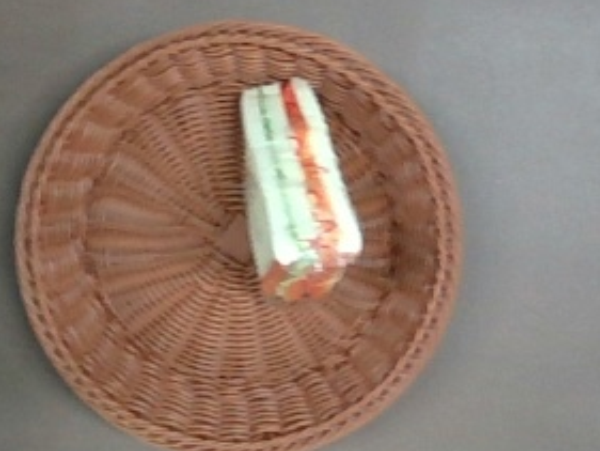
Depth-wise, which is further back, the sandwich at (293, 193) or the basket at (235, 238)?
Answer: The basket
Estimate the camera's range to pixel (45, 99). [centimetres]
Answer: ~57.3 centimeters
How far does the sandwich at (293, 193) sit from the basket at (235, 238) (centimetres)?
Answer: ~9.8 centimeters
distance camera pixel (231, 377)
[centimetres]
Answer: ~59.1 centimeters
Calculate the distance from pixel (466, 338) to pixel (45, 99). [centimetres]
Answer: ~34.9 centimeters
